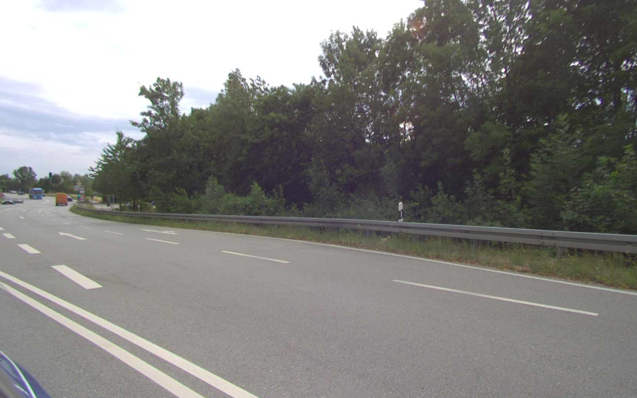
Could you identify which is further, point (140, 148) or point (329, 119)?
point (140, 148)

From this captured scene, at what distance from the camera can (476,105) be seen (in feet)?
54.7

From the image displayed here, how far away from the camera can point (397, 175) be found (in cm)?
1451

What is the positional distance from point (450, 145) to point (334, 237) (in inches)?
359

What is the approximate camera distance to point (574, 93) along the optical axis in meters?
13.6

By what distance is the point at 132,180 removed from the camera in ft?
145

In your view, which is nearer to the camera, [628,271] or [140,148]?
[628,271]

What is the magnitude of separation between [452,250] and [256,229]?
33.1 feet

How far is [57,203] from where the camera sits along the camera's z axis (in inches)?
3138

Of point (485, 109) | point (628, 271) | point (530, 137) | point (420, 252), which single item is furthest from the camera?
point (485, 109)

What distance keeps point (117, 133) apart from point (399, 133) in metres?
36.1

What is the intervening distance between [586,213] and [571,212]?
0.93 ft

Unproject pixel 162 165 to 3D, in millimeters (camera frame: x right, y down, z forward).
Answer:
(-11859, -2487, 29079)

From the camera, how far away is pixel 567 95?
1357 cm

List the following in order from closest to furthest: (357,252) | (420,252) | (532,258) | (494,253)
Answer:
1. (532,258)
2. (494,253)
3. (420,252)
4. (357,252)

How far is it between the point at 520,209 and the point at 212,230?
46.9 feet

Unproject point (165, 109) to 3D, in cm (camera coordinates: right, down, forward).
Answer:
(-1244, -706, 3095)

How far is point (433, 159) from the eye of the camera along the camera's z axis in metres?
16.3

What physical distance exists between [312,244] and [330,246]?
28.1 inches

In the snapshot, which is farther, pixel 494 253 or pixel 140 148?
pixel 140 148

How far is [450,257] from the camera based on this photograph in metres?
8.91

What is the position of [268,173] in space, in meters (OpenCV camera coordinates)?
(-3.97, -1.94, 30.20)

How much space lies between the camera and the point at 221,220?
1981 centimetres
